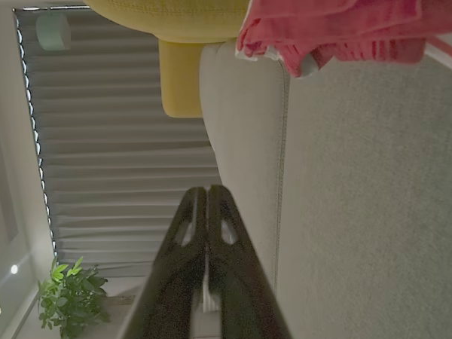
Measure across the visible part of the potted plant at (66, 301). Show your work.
Actual span ~ 69.5 cm
Edge pixels: (41, 321), (99, 276)
Apparent span = sqrt((99 - 41)**2 + (321 - 276)**2) = 73 px
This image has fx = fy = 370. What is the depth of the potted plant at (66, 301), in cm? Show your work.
Distance = focal length * actual span / apparent span = 370 * 69.5 / 73 = 352.3 cm
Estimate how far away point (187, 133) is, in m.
3.967
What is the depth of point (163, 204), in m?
4.217
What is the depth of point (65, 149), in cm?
397.5
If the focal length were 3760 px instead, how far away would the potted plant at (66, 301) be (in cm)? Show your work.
Distance = focal length * actual span / apparent span = 3760 * 69.5 / 73 = 3579.7 cm
